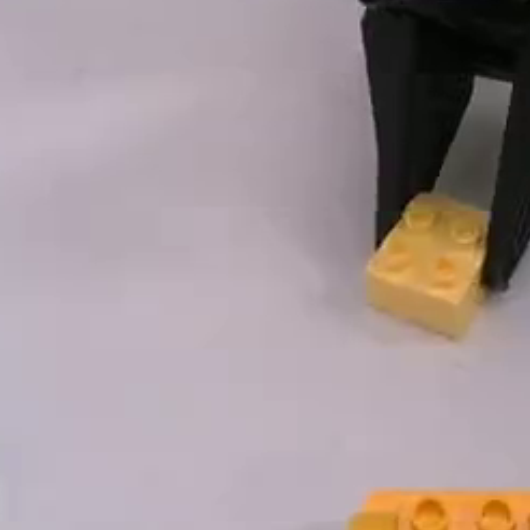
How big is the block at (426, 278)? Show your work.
True span ≈ 4.2 cm
Opposite edges: (408, 323), (458, 201)
Span in the image = √((458 - 408)² + (323 - 201)²) = 132 px
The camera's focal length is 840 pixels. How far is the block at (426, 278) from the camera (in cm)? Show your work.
Distance from the camera = focal length · true span / span in the image = 840 · 4.2 / 132 = 26.7 cm
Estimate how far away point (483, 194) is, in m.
0.31
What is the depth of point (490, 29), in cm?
25.4
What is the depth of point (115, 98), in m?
0.36
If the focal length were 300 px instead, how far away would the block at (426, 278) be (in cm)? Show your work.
Distance from the camera = focal length · true span / span in the image = 300 · 4.2 / 132 = 9.5 cm
